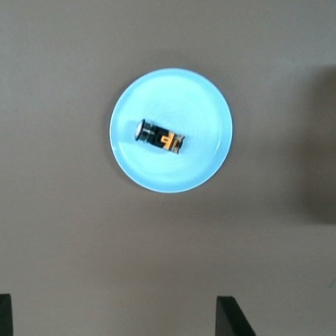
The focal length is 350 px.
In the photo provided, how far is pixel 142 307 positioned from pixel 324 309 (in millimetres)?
327

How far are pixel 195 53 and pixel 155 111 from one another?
0.105 meters

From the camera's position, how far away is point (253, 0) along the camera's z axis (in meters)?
0.535

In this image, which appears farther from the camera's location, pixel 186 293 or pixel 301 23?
pixel 186 293

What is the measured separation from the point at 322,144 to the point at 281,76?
129 mm

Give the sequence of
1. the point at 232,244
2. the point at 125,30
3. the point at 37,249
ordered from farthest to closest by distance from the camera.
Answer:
the point at 232,244
the point at 37,249
the point at 125,30

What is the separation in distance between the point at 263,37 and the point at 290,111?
0.121 meters

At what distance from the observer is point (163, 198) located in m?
0.566

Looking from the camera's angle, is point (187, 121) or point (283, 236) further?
point (283, 236)

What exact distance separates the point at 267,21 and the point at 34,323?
62.1cm

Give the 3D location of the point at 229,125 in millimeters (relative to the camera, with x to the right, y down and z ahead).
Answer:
(93, -64, 544)

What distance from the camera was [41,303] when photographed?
0.568 meters

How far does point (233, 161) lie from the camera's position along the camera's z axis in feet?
1.874

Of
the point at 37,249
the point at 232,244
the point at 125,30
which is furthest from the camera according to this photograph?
the point at 232,244

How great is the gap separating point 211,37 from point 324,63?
0.599 ft

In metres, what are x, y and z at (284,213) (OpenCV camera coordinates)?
(0.193, 0.077, 0.596)

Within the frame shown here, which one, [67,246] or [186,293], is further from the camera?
[186,293]

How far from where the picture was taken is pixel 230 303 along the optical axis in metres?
0.141

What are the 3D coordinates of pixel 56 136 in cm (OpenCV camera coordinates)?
(-17.4, -4.9, 52.8)

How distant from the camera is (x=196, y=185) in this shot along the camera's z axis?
54.9 centimetres

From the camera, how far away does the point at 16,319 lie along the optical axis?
0.567 m

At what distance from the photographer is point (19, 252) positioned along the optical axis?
1.801 ft

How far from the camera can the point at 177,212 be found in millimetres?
573
